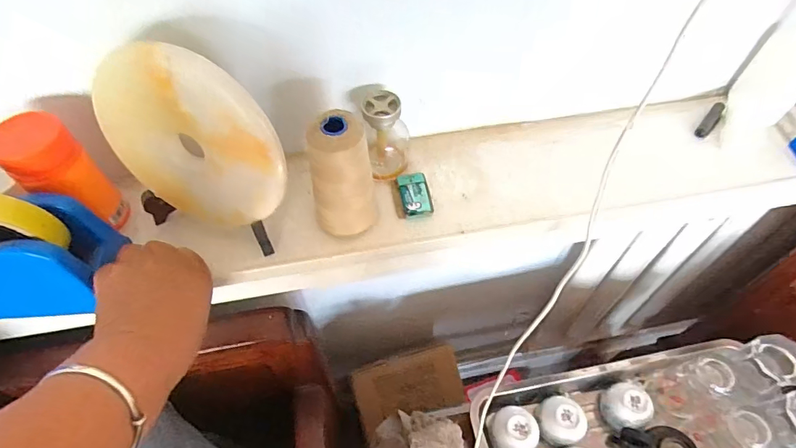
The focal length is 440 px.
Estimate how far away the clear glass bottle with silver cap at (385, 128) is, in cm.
42.0
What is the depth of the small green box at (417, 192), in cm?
42.9
